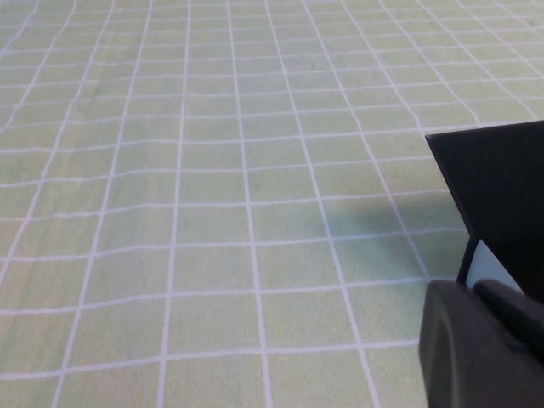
[request] Would you say the surface at 327,87 is behind the case near 501,195, depth-wise, from the camera's view? Write 1 for yes and 0 for no.
[reply] 1
[request] Give me the depth of the surface at 132,256.
[reply] ~31.9 centimetres
[request] Quick one: depth of the surface at 227,309?
[reply] ~28.5 centimetres
[request] Of the surface at 43,320 and the surface at 103,92, is the latter farther from the camera? Write 1 for yes and 0 for no.
[reply] 1
[request] what's the real distance the surface at 227,309 to the case near 501,195
[reply] ~15.8 centimetres
